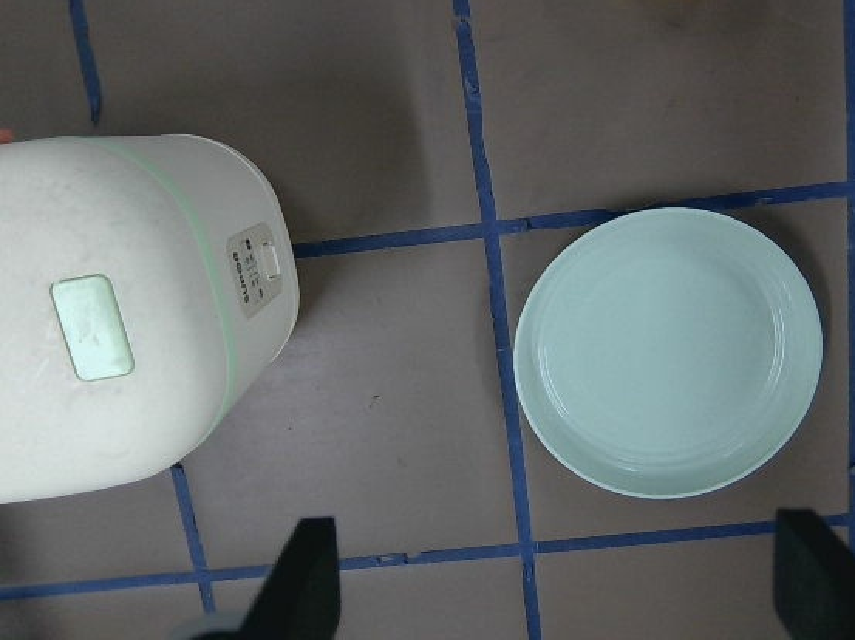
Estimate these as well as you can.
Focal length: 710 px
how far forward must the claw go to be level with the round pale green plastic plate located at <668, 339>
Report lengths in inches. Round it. about 13 in
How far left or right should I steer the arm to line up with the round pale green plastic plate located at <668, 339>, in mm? right by 102 mm
